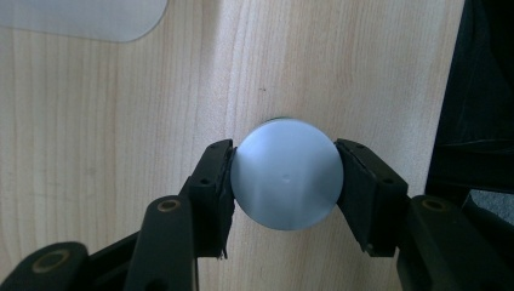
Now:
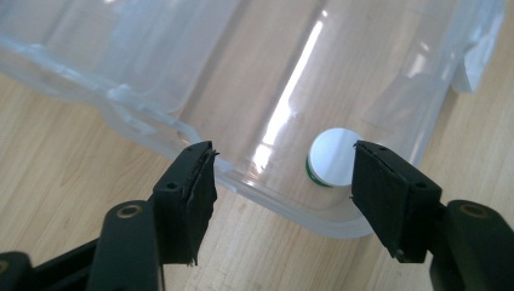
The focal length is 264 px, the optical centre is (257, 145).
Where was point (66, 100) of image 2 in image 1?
out of view
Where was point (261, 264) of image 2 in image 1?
[83, 143]
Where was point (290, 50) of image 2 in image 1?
out of view
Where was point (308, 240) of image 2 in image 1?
[132, 88]
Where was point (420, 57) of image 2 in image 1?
out of view
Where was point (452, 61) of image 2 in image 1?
out of view
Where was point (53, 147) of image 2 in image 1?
out of view
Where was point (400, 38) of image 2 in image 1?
out of view
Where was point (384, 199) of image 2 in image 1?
on the gripper
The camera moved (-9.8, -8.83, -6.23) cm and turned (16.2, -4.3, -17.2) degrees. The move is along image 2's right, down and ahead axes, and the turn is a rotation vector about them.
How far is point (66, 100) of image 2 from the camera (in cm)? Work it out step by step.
Same point in image 1: out of view, so can't triangulate
Estimated depth ≈ 28.2 cm
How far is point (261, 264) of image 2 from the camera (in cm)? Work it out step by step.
Same point in image 1: (83, 143)
Lens distortion: small
Corrected for the turn = (83, 143) rotated by (-16.2, 4.3, 17.2) degrees = (105, 169)
Disparity in x = 105 - 261 = -156 px
Pixels from centre = 105 - 257 = -152 px
Depth = (focal length * move right - pixels from centre * move ahead) / disparity = (264 * (-9.8) - (-152) * (-6.23)) / (-156) = (-2587.2 - 946.96) / (-156) = -3534.16 / (-156) = 22.7 cm
